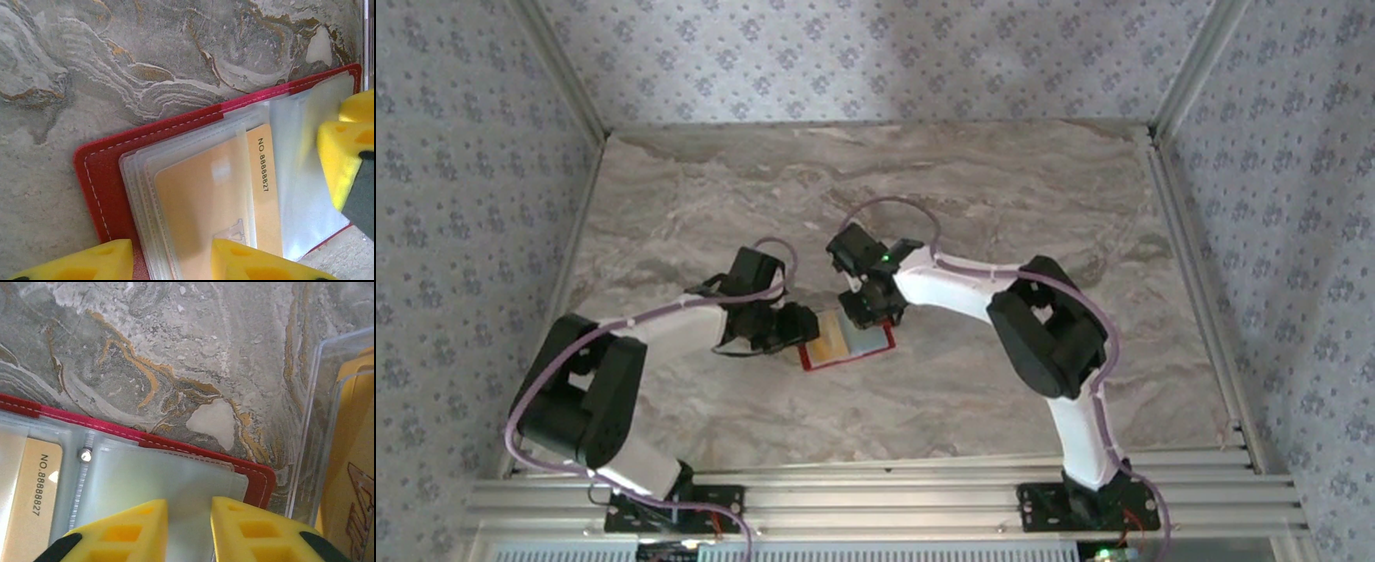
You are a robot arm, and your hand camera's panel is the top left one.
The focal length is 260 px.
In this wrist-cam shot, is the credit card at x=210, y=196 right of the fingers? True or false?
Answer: True
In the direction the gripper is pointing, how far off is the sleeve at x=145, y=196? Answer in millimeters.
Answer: About 7 mm
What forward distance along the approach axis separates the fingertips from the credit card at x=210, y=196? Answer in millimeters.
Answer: About 15 mm
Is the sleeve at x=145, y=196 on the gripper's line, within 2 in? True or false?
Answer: True
